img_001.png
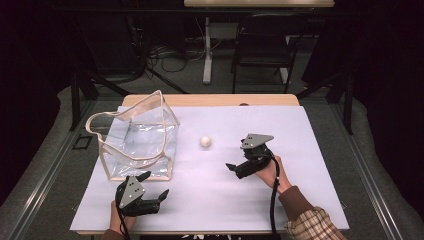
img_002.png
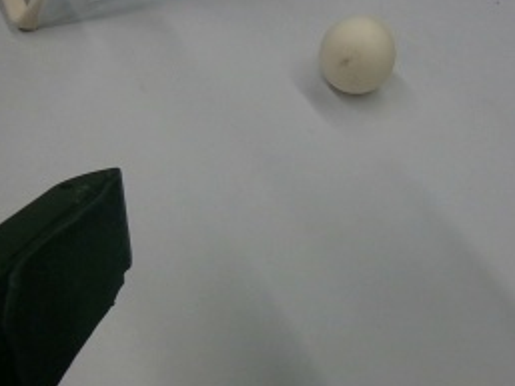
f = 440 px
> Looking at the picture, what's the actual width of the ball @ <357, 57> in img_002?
Roughly 1.5 inches.
